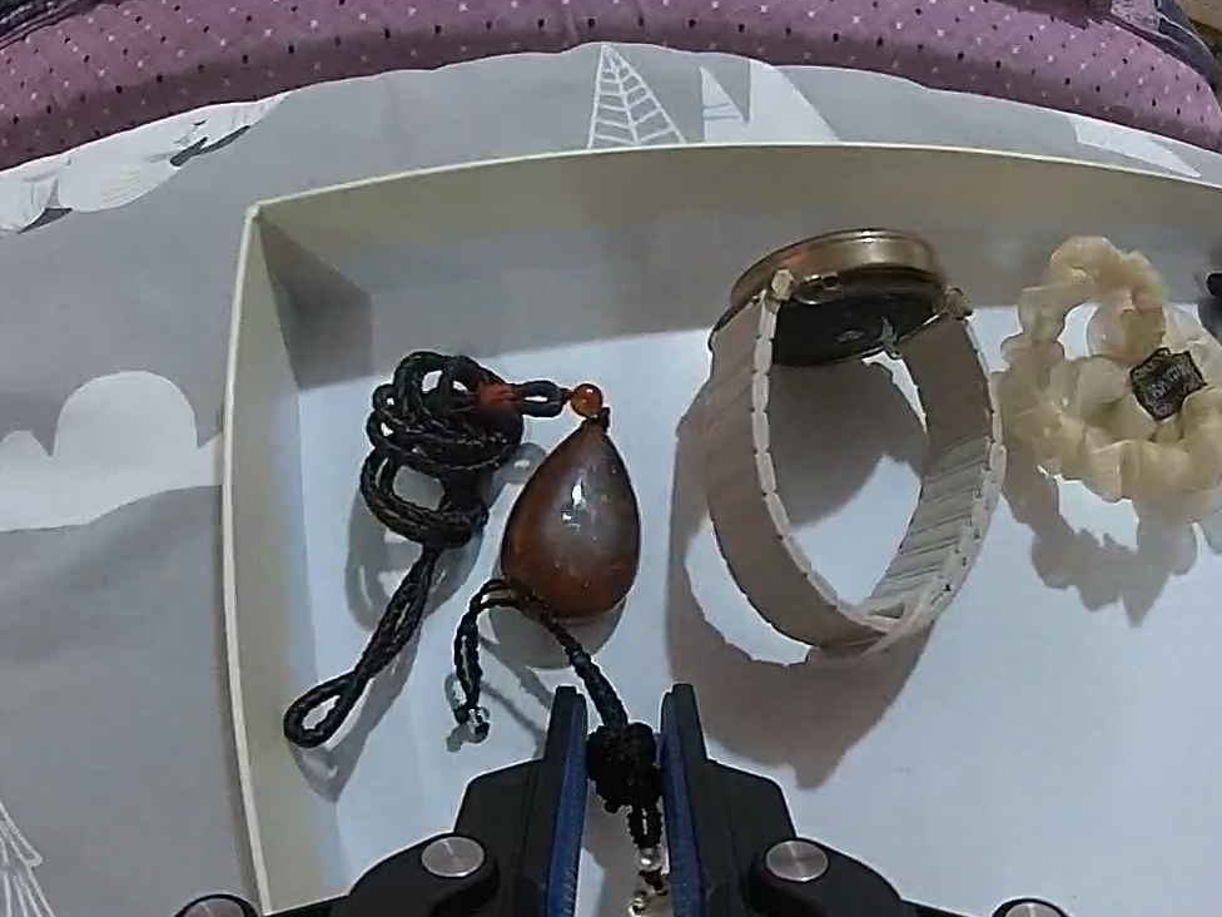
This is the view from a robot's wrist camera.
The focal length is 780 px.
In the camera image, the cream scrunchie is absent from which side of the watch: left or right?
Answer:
left
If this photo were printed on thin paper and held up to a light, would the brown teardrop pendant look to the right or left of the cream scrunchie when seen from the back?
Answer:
right
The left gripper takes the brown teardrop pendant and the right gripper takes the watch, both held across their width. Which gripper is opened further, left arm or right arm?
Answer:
right arm
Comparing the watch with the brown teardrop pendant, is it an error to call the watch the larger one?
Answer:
no
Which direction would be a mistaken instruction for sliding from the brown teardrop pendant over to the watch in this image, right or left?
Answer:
left
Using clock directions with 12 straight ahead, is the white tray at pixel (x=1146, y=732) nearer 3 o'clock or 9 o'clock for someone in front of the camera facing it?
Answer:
9 o'clock
